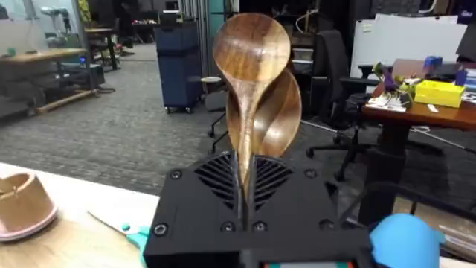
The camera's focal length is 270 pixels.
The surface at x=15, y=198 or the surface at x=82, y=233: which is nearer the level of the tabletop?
The surface at x=82, y=233.
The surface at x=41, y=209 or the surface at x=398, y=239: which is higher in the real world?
The surface at x=398, y=239.
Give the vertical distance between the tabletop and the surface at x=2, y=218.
About 3.2 centimetres.
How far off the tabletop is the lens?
About 26.7 centimetres.
